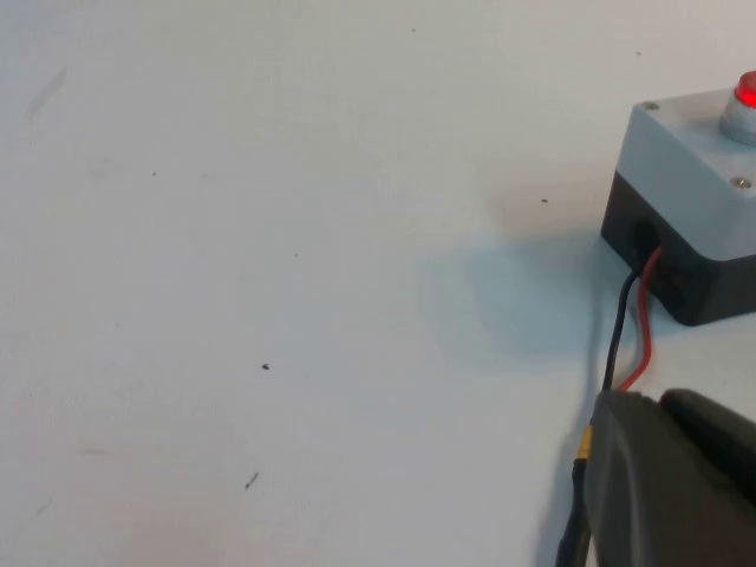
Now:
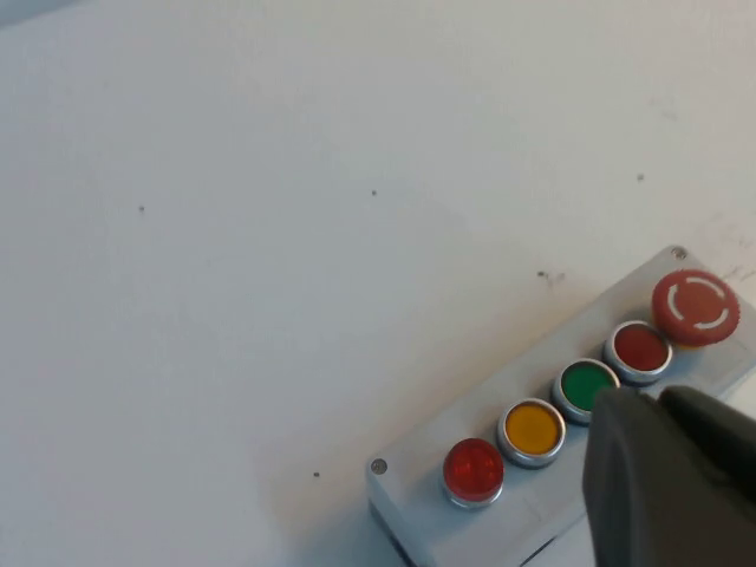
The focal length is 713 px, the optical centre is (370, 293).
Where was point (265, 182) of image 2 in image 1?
[529, 19]
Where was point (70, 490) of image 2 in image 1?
[298, 159]
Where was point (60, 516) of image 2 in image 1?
[284, 172]
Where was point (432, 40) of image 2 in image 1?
out of view
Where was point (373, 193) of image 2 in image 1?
[635, 39]
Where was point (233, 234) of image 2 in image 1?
[490, 43]
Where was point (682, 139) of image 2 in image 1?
out of view
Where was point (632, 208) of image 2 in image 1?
out of view
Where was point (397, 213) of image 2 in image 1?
[658, 52]
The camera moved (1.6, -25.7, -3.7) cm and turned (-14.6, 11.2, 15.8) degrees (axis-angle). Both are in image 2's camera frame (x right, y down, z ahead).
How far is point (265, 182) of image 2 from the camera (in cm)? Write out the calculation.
Same point in image 1: (529, 19)
Lens distortion: small
Without the rotation = (529, 19) rotated by (14.6, -11.2, -15.8) degrees = (283, -229)
Disparity in y = -229 - 182 = -411 px
Pixels from centre = -229 - 293 = -522 px
Depth = (focal length * move down - pixels from centre * move ahead) / disparity = (713 * (-25.7) - (-522) * (-3.7)) / (-411) = (-18324.1 - 1931.4) / (-411) = -20255.5 / (-411) = 49.3 cm
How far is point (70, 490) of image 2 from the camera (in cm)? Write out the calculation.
Same point in image 1: (298, 159)
Lens distortion: small
Without the rotation = (298, 159) rotated by (14.6, -11.2, -15.8) degrees = (75, -3)
Disparity in y = -3 - 490 = -493 px
Pixels from centre = -3 - 293 = -296 px
Depth = (focal length * move down - pixels from centre * move ahead) / disparity = (713 * (-25.7) - (-296) * (-3.7)) / (-493) = (-18324.1 - 1095.2) / (-493) = -19419.3 / (-493) = 39.4 cm
